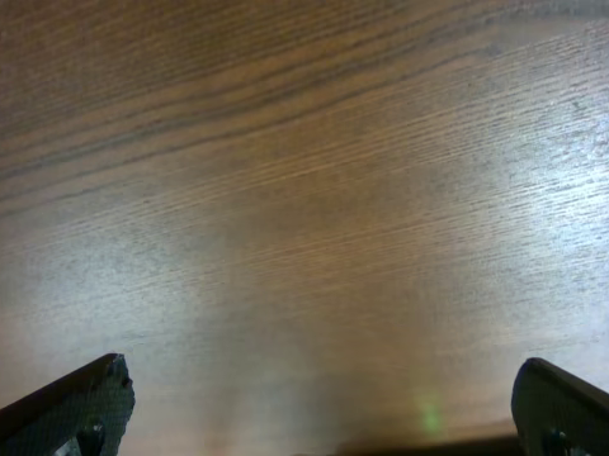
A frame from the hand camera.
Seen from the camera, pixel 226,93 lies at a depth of 0.182 m.
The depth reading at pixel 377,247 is 0.224 m.
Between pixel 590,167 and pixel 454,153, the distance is 0.065 m.
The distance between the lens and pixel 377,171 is 0.197 m.
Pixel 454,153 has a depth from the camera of 0.188 m.
